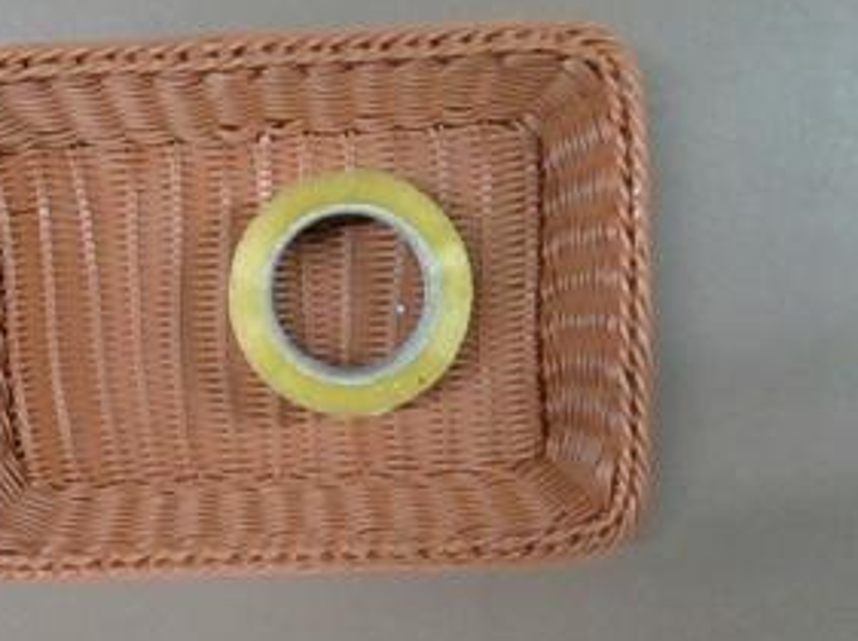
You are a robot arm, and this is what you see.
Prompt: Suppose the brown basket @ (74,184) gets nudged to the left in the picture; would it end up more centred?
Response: No.

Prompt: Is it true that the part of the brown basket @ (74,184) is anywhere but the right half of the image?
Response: Yes.

